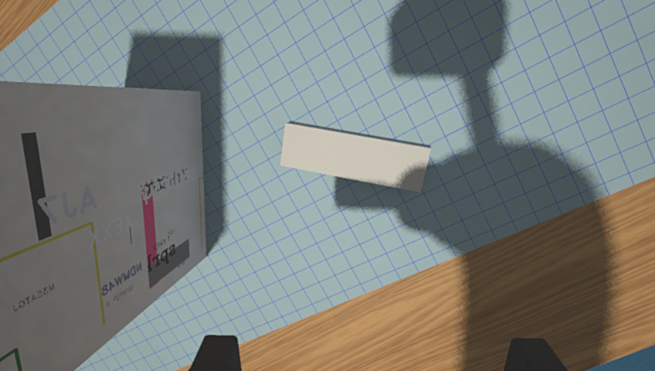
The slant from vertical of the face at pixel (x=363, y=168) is 90 degrees.
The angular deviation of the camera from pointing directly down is 17 degrees.
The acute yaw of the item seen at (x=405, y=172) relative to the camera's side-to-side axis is 9 degrees.
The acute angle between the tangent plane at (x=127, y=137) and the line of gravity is 0 degrees.
